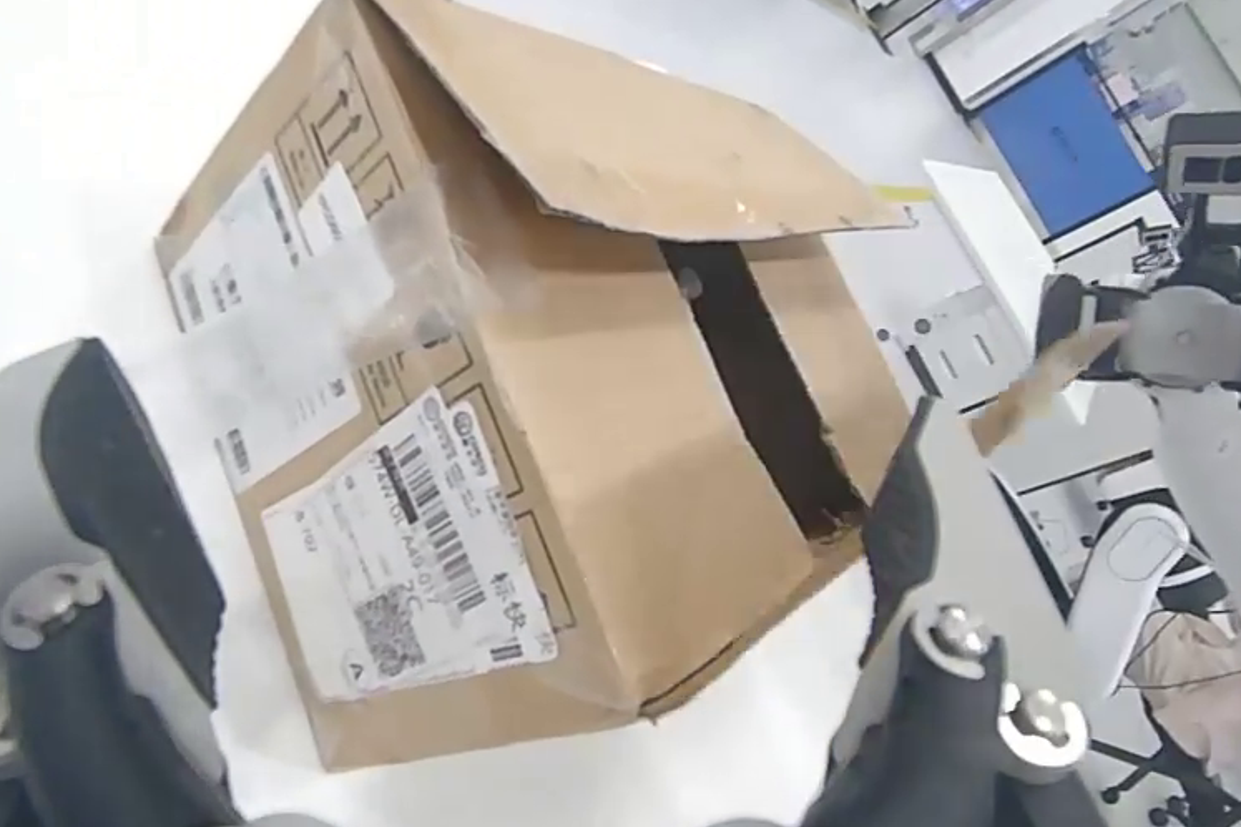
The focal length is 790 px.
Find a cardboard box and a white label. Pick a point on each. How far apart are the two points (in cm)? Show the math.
Cardboard box: pixel (555, 404), depth ≈ 22.7 cm
White label: pixel (401, 563), depth ≈ 25.7 cm
Offset in the image plane ≈ 7.2 cm
Depth offset = 25.7 - 22.7 = 3.0 cm
Distance = √(offset in the image plane² + depth offset²) = √(7.2² + 3.0²) = 7.8 cm
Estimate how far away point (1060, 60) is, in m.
5.368
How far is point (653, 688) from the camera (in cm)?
20.4
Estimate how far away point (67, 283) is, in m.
0.320
